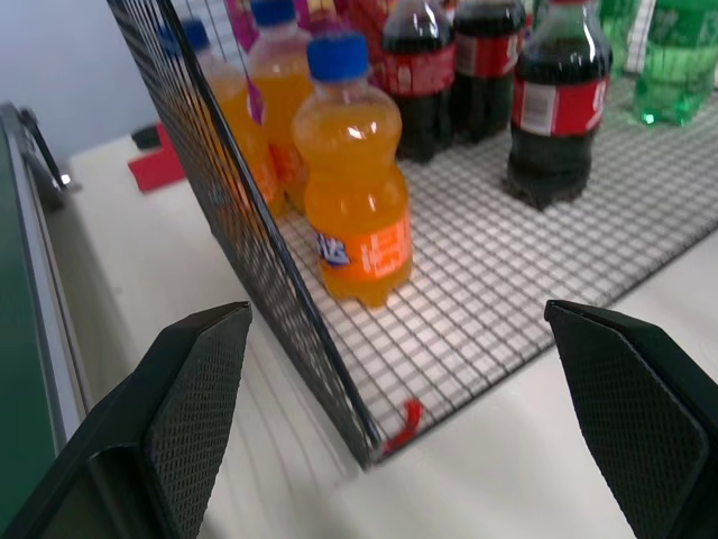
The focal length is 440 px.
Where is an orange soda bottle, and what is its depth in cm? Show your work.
Pixel: (348, 126)
Edges: (310, 175), (396, 165)
Size in pixels = sqrt((396 - 310)^2 + (175 - 165)^2) = 87 px
Real size ≈ 4.6 cm
Depth = focal length * real size / size in pixels = 440 * 4.6 / 87 = 23.3 cm
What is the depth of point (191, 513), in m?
0.07
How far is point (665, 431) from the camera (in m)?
0.06
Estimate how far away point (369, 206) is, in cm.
23.8
